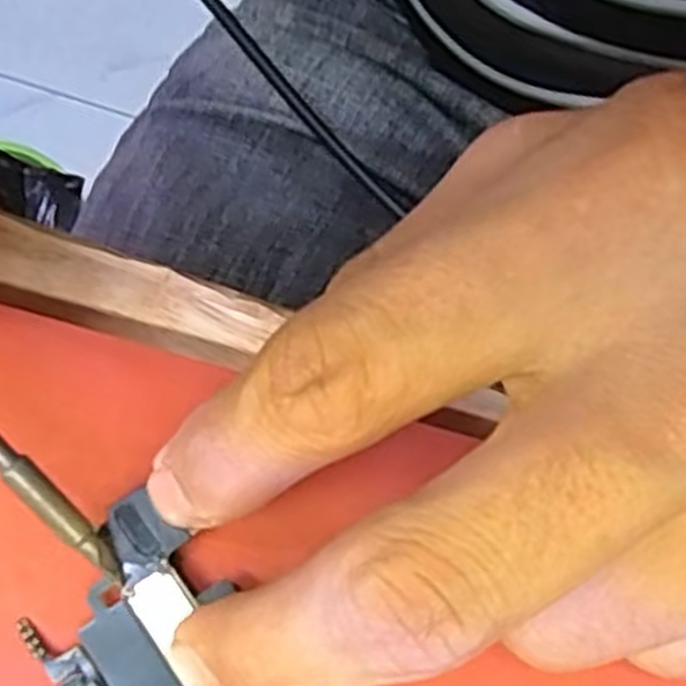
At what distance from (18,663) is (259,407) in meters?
0.07

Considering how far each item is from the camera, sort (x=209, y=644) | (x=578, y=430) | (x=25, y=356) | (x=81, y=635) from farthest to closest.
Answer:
(x=25, y=356), (x=81, y=635), (x=209, y=644), (x=578, y=430)

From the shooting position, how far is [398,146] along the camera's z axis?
35.5 cm

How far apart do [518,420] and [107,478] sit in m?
0.08

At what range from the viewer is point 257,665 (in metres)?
0.11

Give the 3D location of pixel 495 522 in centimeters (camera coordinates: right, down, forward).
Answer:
(1.6, 1.9, 9.2)

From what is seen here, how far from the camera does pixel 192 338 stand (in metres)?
0.17

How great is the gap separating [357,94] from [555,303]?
10.51 inches

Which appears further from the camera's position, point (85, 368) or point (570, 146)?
point (85, 368)

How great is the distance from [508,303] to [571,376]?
0.037 feet

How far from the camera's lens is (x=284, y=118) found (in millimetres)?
343

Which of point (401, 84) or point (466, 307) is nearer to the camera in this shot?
point (466, 307)

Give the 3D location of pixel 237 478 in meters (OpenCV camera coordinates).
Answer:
(-0.015, 0.019, 0.122)

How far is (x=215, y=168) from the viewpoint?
13.20 inches

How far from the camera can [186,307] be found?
6.86 inches

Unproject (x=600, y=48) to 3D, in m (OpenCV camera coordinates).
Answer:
(0.081, -0.091, 0.301)

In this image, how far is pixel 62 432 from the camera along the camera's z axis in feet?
0.51

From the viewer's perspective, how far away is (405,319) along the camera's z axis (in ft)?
0.34

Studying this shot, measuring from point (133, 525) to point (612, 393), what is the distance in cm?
8.5

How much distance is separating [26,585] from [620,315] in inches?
4.16

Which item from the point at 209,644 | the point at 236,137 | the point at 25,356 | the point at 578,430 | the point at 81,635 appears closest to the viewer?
the point at 578,430

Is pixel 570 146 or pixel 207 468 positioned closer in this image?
pixel 570 146

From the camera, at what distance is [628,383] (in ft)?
0.31
